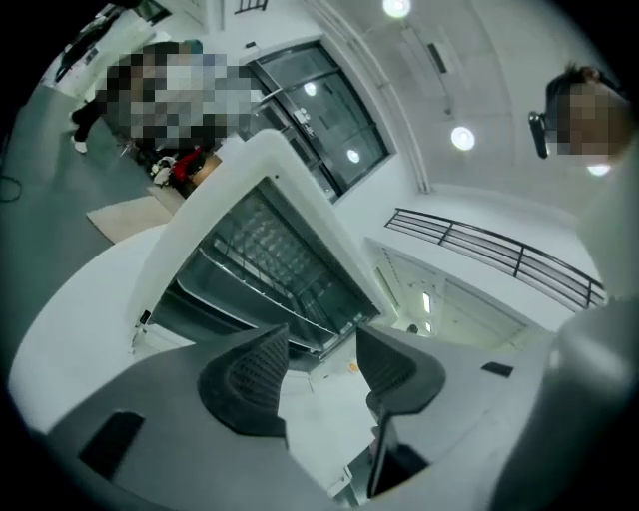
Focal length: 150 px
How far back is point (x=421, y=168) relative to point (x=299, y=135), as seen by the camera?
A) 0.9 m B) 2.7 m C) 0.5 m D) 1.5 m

A) 0.9 m

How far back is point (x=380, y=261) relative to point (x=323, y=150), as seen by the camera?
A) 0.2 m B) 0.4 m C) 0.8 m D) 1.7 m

D) 1.7 m

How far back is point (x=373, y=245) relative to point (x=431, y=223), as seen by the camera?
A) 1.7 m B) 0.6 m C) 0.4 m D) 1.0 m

D) 1.0 m

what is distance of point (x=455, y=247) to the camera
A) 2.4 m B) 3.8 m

A) 2.4 m

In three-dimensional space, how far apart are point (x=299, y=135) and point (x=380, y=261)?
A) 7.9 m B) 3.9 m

B) 3.9 m

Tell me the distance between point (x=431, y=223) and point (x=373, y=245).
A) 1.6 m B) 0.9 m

A) 1.6 m

